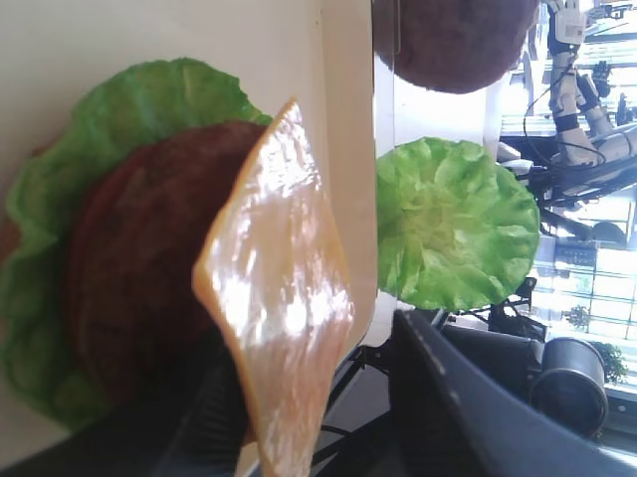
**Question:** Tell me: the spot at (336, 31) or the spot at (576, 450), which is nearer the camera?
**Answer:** spot at (576, 450)

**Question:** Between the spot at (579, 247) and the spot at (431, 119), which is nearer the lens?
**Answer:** spot at (431, 119)

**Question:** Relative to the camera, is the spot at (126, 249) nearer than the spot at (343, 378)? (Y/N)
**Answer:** Y

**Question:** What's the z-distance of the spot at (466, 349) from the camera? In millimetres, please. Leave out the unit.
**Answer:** 494

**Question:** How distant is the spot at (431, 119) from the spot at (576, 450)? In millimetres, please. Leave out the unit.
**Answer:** 415

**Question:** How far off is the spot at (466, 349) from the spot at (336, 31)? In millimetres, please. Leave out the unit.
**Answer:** 362

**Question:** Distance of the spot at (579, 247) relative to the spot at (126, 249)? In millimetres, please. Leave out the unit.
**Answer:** 4398

